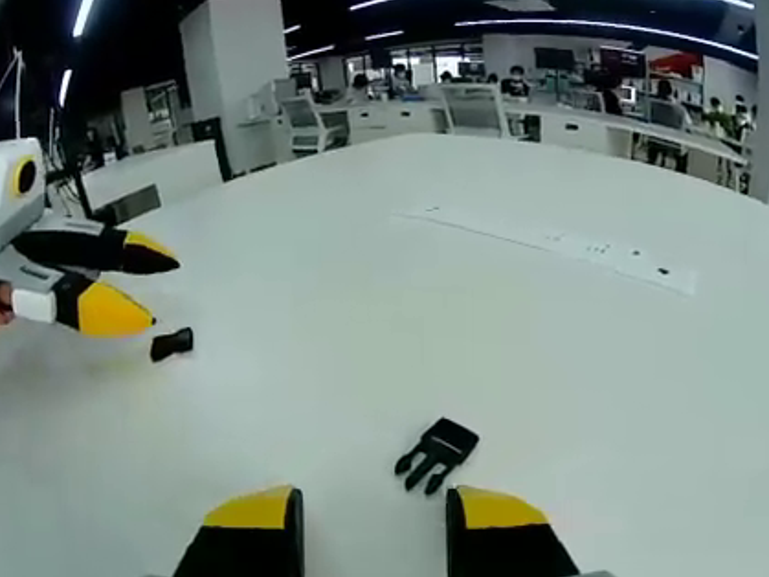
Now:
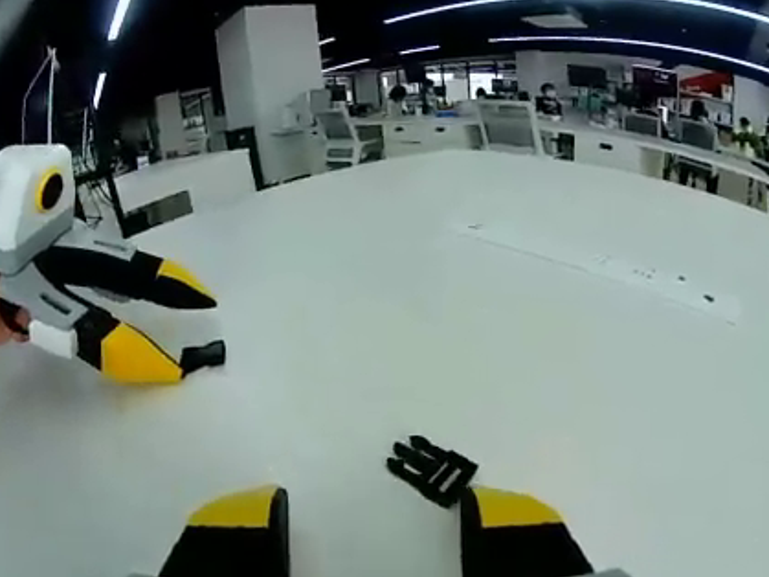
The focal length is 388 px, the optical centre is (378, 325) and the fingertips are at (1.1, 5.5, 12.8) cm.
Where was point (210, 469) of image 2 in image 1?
[190, 455]
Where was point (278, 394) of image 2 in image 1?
[248, 379]
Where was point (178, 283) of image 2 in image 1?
[145, 249]
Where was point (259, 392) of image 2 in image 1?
[231, 378]
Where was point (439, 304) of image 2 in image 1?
[400, 286]
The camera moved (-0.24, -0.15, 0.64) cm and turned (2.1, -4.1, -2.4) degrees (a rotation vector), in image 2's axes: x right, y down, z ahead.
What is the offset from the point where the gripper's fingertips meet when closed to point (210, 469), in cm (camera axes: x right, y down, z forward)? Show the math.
Match in image 1: (190, 455)
Lens distortion: noticeable, but triangulation still works here
With the camera's turn undone = (190, 455) rotated by (-2.1, 4.1, 2.4) degrees = (216, 459)
Shift in y = 459 - 469 = -10 px
Pixels from centre = 459 - 325 = 134 px
Depth = (focal length · move down - pixels from centre · move ahead) / shift = (388 · (-0.15) - 134 · 0.64) / (-10) = (-58.2 - 85.76) / (-10) = -143.96 / (-10) = 14.4 cm
Right of the camera ≈ -7.1 cm
Down from the camera ≈ 6.1 cm
Offset = (right, down, depth) - fingertips = (-7.1, 6.1, 14.4) - (1.1, 5.5, 12.8) = (-8.2, 0.6, 1.6) cm
Would the fingertips close on that exact spot? no
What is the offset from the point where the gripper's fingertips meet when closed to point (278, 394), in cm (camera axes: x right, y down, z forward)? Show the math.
Match in image 1: (248, 379)
Lens distortion: small
With the camera's turn undone = (248, 379) rotated by (-2.1, 4.1, 2.4) degrees = (275, 387)
Shift in y = 387 - 394 = -7 px, too small to triangulate
Depth ≈ 19.0 cm
Right of the camera ≈ -5.1 cm
Down from the camera ≈ 3.5 cm
Offset = (right, down, depth) - fingertips = (-5.1, 3.5, 19.0) - (1.1, 5.5, 12.8) = (-6.2, -2.0, 6.2) cm
Would the fingertips close on that exact spot? no
